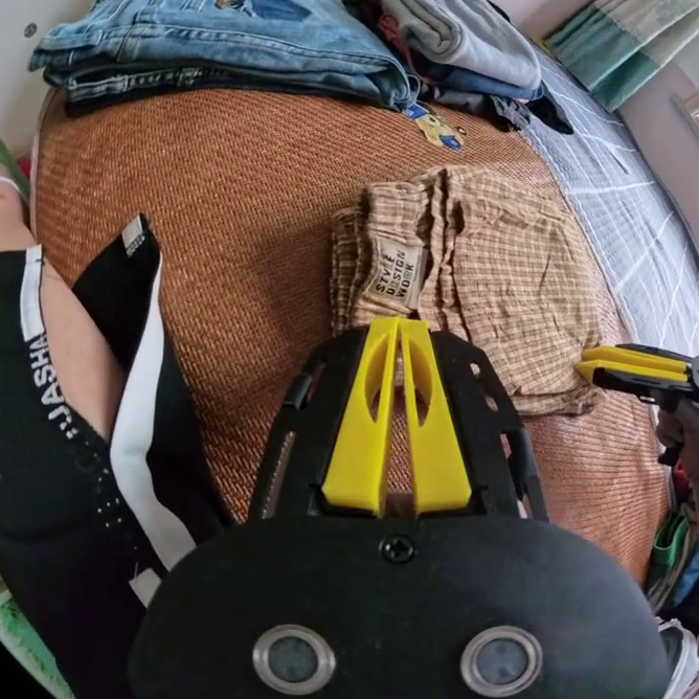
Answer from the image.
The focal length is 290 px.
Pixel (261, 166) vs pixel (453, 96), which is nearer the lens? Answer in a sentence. In the depth comparison of pixel (261, 166) and pixel (453, 96), the closer one is pixel (261, 166).
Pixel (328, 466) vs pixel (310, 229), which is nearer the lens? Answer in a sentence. In the depth comparison of pixel (328, 466) and pixel (310, 229), the closer one is pixel (328, 466).
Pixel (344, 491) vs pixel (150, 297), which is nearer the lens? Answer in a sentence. In the depth comparison of pixel (344, 491) and pixel (150, 297), the closer one is pixel (344, 491).
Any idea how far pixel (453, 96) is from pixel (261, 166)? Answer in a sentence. The 3D distance between pixel (453, 96) and pixel (261, 166) comes to 32.2 centimeters.
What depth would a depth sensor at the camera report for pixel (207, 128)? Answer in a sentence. The depth at pixel (207, 128) is 20.4 centimeters.
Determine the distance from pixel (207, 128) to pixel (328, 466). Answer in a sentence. The Euclidean distance from pixel (207, 128) to pixel (328, 466) measures 28.8 centimeters.
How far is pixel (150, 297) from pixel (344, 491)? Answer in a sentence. The real-world distance between pixel (150, 297) and pixel (344, 491) is approximately 17.4 centimeters.
